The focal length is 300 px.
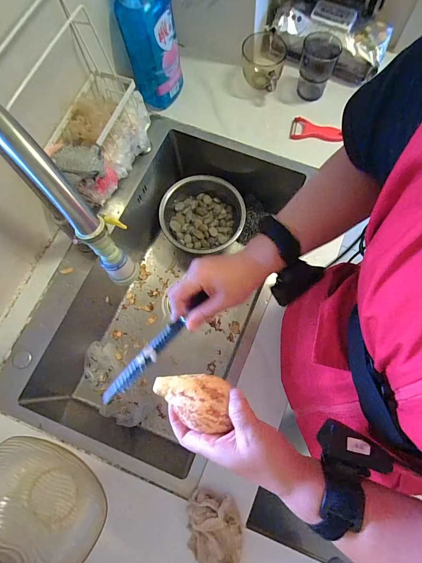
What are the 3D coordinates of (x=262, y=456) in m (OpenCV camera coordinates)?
(0.048, 0.161, 0.257)

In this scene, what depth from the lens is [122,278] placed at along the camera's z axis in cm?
42.9

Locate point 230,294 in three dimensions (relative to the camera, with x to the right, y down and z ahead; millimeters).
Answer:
(25, 19, 363)

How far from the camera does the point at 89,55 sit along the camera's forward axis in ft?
2.055

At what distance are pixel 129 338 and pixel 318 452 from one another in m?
0.530

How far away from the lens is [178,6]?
0.743 meters

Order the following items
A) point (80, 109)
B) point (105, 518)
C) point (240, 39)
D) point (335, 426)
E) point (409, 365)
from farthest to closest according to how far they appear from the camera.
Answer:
point (240, 39) > point (80, 109) > point (105, 518) > point (335, 426) > point (409, 365)

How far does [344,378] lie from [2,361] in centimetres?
63.4

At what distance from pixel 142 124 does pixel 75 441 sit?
2.129ft

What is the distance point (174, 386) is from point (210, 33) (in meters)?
0.858

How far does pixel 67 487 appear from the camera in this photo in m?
0.518

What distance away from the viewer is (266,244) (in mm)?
369

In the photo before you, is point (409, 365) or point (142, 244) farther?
point (142, 244)

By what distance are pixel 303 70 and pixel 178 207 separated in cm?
43.9

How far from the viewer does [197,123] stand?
785 millimetres

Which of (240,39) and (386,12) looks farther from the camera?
(240,39)

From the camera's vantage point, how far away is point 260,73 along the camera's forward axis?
2.598ft

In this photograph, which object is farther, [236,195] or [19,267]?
[236,195]

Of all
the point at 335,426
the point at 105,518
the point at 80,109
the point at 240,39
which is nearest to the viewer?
the point at 335,426

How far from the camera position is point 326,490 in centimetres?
25.5

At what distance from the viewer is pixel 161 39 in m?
0.687

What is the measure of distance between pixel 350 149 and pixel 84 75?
57.9 cm

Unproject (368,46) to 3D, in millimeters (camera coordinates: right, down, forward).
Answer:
(374, -541, 739)
